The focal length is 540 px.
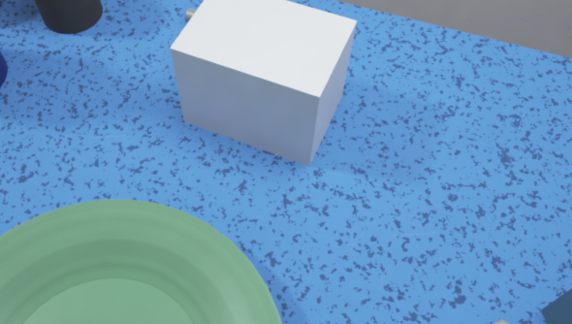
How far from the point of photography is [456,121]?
12.26 inches

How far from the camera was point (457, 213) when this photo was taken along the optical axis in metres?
0.279

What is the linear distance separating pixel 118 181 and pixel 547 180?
22.5 centimetres

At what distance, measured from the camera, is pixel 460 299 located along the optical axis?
254 mm

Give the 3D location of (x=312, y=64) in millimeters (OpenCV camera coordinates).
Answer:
(12, -45, 254)

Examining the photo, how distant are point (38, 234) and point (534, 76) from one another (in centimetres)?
29.0

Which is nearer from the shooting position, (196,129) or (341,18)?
(341,18)

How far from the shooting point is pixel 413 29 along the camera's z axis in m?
0.351

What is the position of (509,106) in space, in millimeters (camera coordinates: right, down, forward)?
(127, -32, 319)

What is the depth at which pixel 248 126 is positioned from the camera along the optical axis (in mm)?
283

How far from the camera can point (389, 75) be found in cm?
32.9

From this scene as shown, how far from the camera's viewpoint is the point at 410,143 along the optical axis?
302mm

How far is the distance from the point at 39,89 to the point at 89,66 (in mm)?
33

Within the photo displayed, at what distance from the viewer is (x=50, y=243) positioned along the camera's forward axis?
0.245 metres

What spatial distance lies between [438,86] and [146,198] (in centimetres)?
18.0
